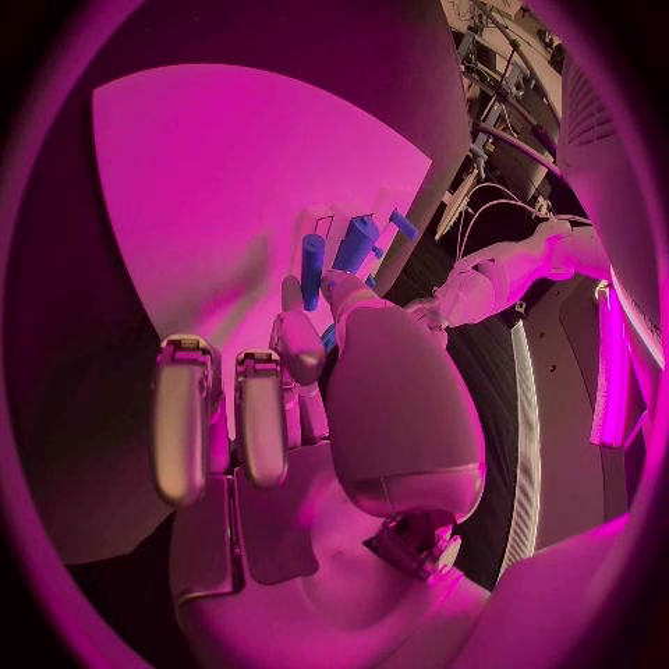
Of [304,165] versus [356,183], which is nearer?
[304,165]

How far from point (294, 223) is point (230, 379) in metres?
0.142

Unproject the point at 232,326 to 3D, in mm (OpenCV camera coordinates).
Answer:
(-78, -5, 139)

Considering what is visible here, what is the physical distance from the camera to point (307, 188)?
11.3cm

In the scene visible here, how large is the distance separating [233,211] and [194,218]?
2.2cm

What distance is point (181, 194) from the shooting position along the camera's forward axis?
0.057m

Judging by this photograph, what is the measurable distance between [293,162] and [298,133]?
0.015m

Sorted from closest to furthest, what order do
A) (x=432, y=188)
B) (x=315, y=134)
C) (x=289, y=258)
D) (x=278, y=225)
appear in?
(x=315, y=134)
(x=278, y=225)
(x=289, y=258)
(x=432, y=188)

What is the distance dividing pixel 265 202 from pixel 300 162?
0.097 feet

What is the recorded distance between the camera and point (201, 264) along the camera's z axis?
0.086 metres

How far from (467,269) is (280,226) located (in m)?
0.389

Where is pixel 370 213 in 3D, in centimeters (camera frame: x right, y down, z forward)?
(3.8, -9.0, 16.0)

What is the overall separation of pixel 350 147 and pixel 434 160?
26.1 cm

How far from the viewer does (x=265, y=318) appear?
172 millimetres

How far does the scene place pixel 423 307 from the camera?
391mm

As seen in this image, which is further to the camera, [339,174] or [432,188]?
[432,188]

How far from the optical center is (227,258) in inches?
3.89

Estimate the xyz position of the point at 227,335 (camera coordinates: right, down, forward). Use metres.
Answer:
(-0.083, 0.001, 0.140)

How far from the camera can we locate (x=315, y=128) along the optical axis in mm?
86

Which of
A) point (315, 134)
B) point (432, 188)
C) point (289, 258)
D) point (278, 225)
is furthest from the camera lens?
point (432, 188)

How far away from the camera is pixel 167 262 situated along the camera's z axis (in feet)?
0.225

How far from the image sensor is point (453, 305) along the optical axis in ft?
1.090

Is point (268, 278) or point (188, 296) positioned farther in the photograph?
point (268, 278)
